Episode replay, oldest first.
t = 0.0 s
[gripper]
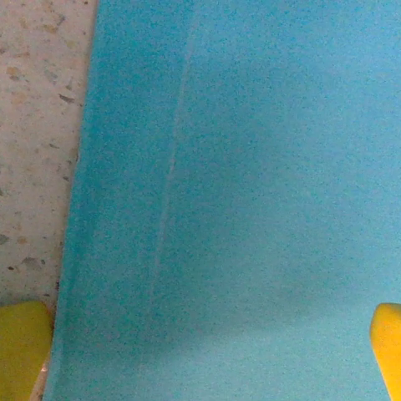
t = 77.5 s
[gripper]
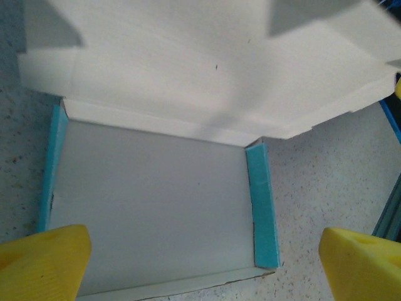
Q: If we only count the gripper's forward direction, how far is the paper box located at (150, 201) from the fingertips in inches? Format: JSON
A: {"value_in": 3.9}
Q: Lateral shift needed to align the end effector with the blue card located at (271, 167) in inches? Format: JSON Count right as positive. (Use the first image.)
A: {"right_in": 0.8}
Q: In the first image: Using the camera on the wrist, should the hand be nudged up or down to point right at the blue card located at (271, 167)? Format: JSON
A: {"value": "up"}
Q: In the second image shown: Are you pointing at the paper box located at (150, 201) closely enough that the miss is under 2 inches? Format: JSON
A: {"value": false}
